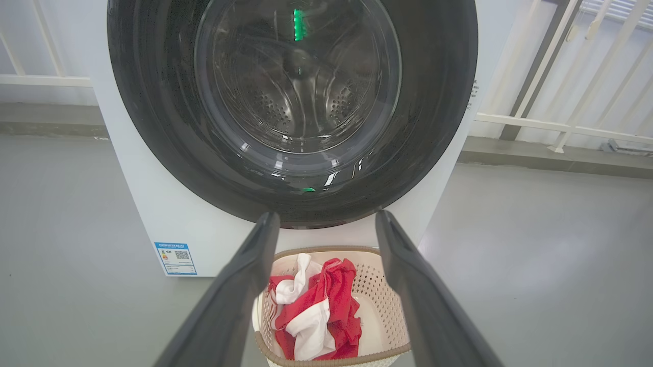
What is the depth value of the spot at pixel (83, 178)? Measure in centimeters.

86.1 centimeters.

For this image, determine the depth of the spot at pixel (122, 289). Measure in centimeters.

54.5 centimeters.

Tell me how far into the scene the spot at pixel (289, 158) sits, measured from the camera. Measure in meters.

0.450 meters.

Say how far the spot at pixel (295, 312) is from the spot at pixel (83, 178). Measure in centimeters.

96.0 centimeters.

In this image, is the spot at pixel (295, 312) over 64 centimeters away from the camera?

No.

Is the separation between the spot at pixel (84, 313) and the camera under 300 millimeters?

No.

